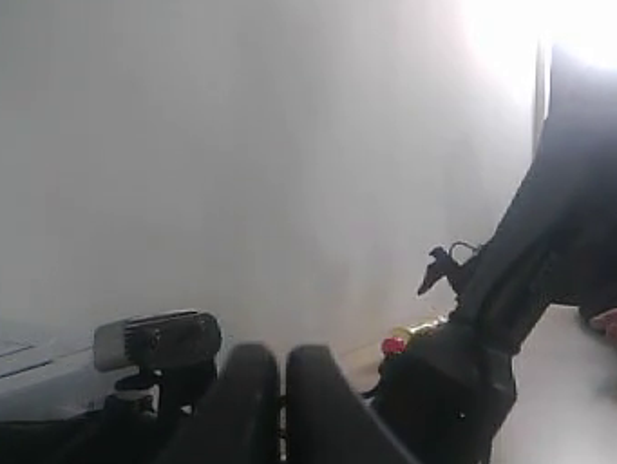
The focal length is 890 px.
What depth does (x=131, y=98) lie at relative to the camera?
106.8 centimetres

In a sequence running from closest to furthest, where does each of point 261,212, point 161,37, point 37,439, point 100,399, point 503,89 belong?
point 37,439 → point 100,399 → point 161,37 → point 261,212 → point 503,89

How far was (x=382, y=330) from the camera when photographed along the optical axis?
1.746 m

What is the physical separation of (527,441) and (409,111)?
777 millimetres

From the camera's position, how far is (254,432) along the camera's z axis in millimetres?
90

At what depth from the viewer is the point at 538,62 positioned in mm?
2485

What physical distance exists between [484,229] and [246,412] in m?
2.159

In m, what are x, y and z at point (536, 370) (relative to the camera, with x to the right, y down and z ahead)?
(0.399, 0.242, 1.581)

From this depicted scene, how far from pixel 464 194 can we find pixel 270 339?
0.837 m

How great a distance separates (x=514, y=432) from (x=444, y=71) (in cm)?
91.3

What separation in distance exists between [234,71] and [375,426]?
118.8 cm

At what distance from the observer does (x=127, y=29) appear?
1.055 metres

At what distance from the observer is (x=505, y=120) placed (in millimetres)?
2283

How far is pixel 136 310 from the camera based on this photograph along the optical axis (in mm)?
1111

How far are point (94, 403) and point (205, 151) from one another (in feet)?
2.205

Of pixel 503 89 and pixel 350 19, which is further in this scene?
pixel 503 89

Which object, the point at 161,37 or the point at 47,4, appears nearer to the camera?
the point at 47,4

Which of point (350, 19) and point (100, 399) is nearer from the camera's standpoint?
point (100, 399)

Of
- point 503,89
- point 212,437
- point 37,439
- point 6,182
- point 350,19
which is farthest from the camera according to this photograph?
point 503,89

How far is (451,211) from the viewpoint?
2010mm

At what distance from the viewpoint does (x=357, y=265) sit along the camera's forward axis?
162.6cm

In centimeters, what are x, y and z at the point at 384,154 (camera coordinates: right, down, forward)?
(14.5, -14.7, 169.4)

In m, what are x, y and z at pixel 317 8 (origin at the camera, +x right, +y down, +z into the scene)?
(0.015, -0.362, 1.435)
